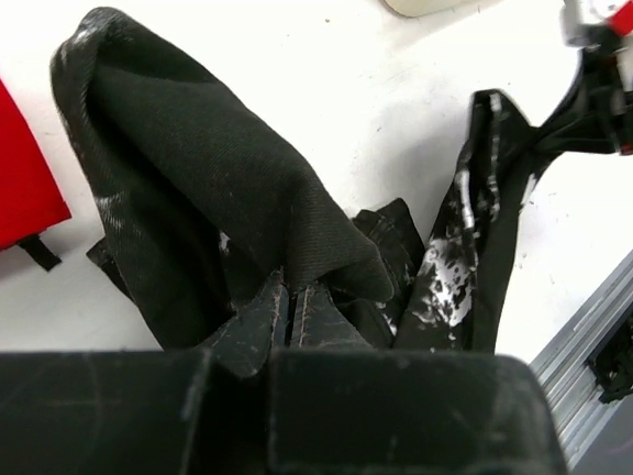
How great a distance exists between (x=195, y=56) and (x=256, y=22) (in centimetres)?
8.3

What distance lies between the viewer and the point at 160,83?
6.52 inches

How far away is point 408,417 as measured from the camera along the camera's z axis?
3.1 centimetres

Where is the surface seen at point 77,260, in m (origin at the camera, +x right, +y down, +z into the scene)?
(-0.211, 0.020, 0.379)

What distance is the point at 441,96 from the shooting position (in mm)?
542

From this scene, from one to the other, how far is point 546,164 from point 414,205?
0.492 ft

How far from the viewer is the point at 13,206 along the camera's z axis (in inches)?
11.16

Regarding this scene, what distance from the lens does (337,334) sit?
8.8 cm

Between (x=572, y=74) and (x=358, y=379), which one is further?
(x=572, y=74)

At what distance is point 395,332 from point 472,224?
13.2 cm

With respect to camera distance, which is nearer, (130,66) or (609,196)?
(130,66)

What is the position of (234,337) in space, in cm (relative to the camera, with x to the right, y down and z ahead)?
(-1.7, 2.0, 8.8)

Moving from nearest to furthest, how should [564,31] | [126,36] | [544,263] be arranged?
[126,36] → [564,31] → [544,263]

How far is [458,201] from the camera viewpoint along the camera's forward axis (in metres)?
0.428

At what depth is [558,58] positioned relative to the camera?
62.8cm

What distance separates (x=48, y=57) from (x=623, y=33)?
1.580 feet

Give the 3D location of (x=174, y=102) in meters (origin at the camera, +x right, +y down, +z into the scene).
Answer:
(-0.053, -0.050, 0.159)

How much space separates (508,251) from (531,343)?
16.6 centimetres

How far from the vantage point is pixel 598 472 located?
0.542 m

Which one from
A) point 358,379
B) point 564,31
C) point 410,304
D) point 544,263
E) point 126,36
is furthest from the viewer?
point 544,263

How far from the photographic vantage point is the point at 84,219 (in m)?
0.385

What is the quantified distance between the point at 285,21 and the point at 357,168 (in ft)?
0.609

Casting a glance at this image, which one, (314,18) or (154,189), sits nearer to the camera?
(154,189)
